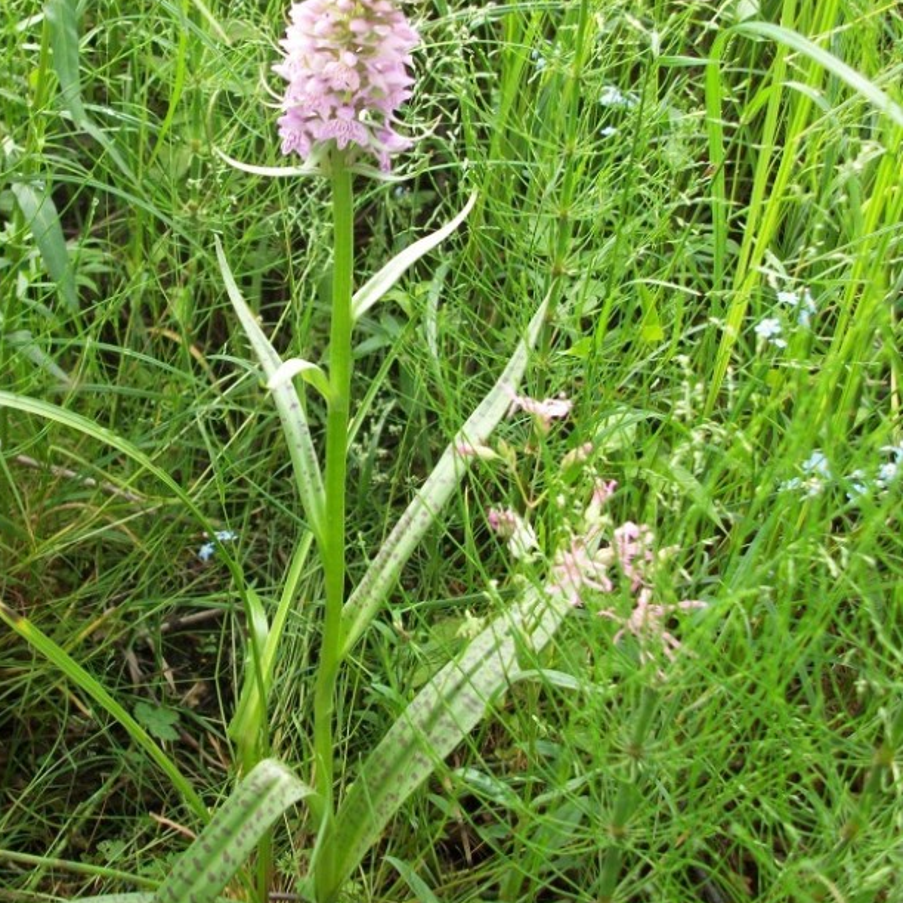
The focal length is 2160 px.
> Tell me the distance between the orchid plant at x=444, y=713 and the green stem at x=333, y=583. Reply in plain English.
~60 mm
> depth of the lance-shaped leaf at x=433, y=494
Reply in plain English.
Looks like 772 mm.
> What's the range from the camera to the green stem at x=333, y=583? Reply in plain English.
Roughly 740 mm.
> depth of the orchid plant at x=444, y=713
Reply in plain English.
Estimated at 748 mm.
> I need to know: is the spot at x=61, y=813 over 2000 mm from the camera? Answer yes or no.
no
